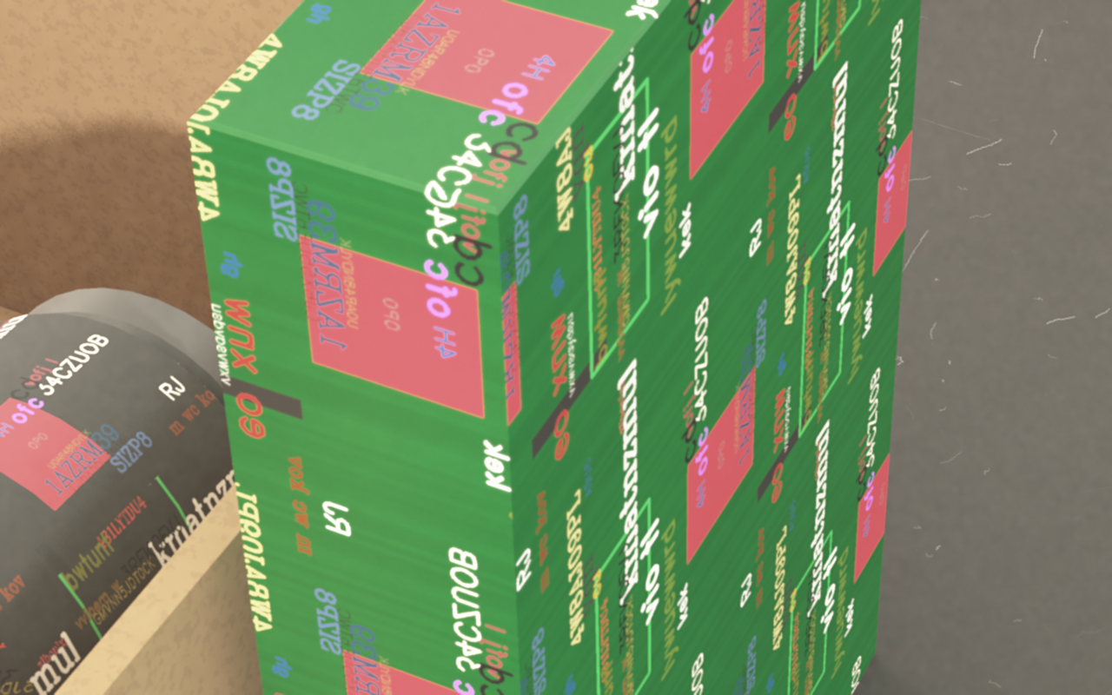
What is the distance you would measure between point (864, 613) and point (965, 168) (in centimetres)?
21.0

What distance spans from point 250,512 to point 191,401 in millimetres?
122

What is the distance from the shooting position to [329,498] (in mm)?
502

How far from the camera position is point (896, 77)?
2.011 ft

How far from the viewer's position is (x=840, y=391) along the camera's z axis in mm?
643

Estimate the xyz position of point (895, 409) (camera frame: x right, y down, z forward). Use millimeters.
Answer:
(92, 17, 812)

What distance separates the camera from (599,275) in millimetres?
488

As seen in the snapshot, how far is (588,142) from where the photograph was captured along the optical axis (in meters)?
0.466

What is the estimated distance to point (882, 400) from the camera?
67.8 cm

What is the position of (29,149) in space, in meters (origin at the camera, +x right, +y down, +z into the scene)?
(-0.141, -0.053, 0.798)

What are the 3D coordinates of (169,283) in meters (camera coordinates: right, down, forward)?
(-0.104, -0.017, 0.805)

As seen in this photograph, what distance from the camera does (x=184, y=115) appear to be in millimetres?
760

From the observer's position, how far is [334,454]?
1.621 feet

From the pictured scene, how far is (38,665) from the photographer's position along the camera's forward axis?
1.895 feet

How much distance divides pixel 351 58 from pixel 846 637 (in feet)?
0.941

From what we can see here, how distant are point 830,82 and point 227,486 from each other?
15.8cm

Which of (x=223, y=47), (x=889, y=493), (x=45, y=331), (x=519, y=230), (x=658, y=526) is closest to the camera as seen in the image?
(x=519, y=230)

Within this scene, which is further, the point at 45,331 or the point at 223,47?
the point at 223,47

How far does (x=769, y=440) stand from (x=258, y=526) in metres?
0.130

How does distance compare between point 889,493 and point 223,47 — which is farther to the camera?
point 889,493

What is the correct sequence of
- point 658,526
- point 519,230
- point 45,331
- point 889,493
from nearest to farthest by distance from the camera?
point 519,230
point 658,526
point 45,331
point 889,493

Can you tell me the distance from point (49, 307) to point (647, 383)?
18.9cm
